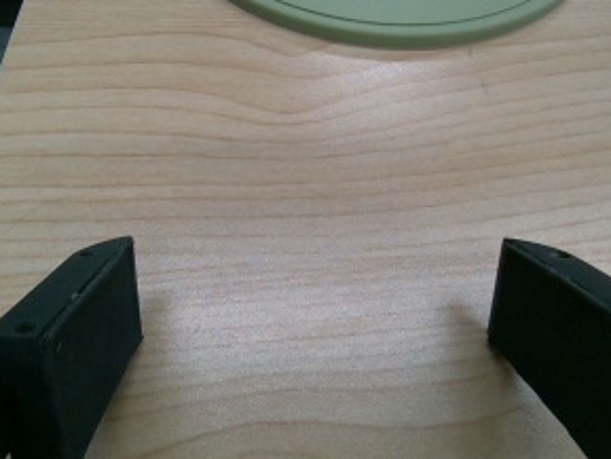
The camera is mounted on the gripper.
**Estimate the distance between the camera and the spot at pixel [554, 208].**
122 mm

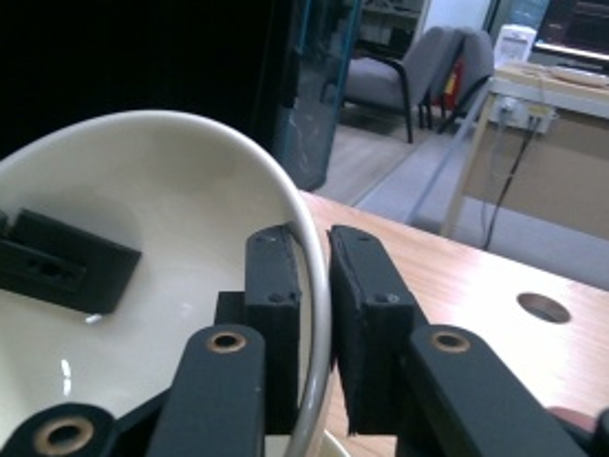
**Estimate the distance between the camera and the spot at pixel [314, 305].**
87 mm

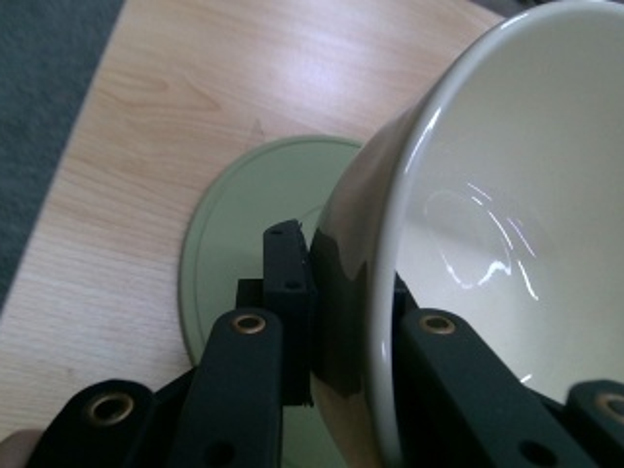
**Estimate the distance between the camera and the spot at pixel [236, 112].**
200 mm

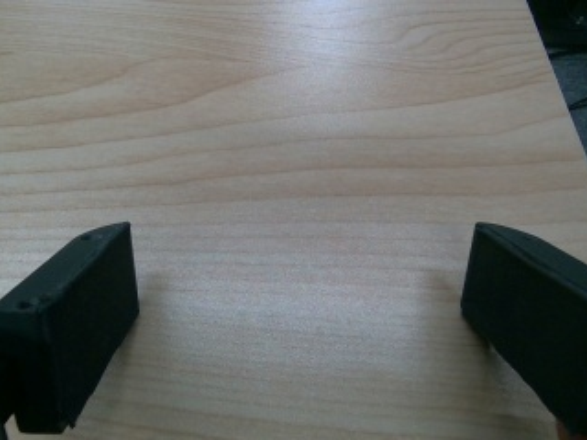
**Estimate the distance between the camera and the spot at pixel [554, 336].**
68 mm

